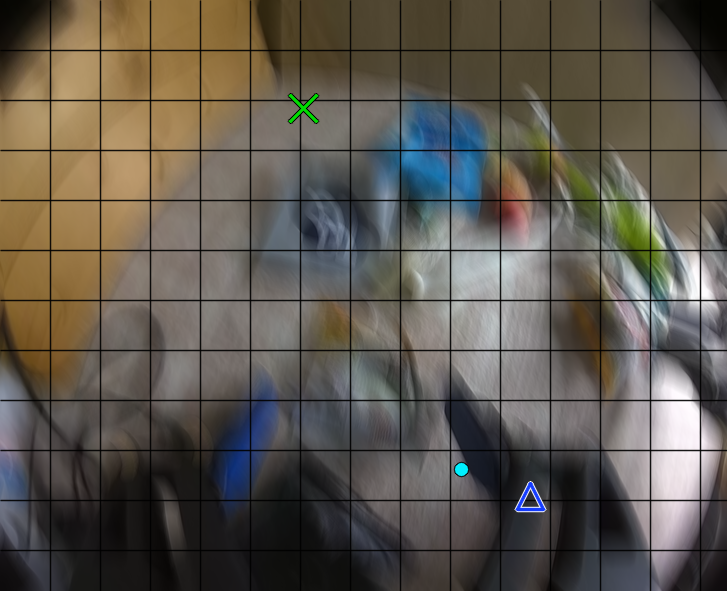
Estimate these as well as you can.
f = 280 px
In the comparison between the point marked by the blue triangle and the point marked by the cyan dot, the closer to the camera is the point marked by the blue triangle.
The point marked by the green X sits 194mm from the camera.
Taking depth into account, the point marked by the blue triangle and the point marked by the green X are 278mm apart.
